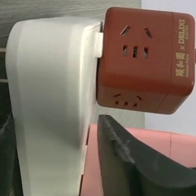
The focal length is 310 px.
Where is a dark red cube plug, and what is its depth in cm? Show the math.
Location: (145, 60)
Edge pixels: (142, 111), (152, 10)
Apparent size = sqrt((152 - 142)^2 + (111 - 10)^2) = 101 px
Real size ≈ 6.3 cm
Distance from the camera = focal length * real size / apparent size = 310 * 6.3 / 101 = 19.3 cm
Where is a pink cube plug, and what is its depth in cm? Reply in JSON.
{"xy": [178, 148], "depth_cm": 16.4}
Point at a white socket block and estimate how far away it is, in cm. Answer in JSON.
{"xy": [51, 96], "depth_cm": 12.5}
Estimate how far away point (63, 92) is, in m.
0.12
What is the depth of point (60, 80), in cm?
12.2
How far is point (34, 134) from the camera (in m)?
0.14
